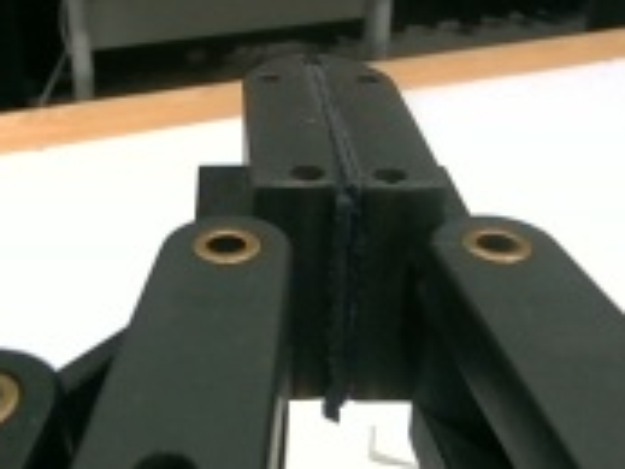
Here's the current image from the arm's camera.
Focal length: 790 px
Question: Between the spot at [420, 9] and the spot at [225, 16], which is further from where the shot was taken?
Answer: The spot at [420, 9]

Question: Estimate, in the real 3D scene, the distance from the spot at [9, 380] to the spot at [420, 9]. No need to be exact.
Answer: ~102 inches

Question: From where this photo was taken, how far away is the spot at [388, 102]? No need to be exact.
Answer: ~4 inches

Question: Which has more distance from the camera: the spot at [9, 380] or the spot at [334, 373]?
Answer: The spot at [334, 373]

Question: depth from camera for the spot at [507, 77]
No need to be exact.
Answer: ~21 inches

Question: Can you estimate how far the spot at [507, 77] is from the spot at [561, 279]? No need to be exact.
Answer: ~19 inches

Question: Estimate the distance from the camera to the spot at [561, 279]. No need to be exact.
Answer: ~3 inches

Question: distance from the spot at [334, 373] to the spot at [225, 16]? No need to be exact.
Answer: ~76 inches

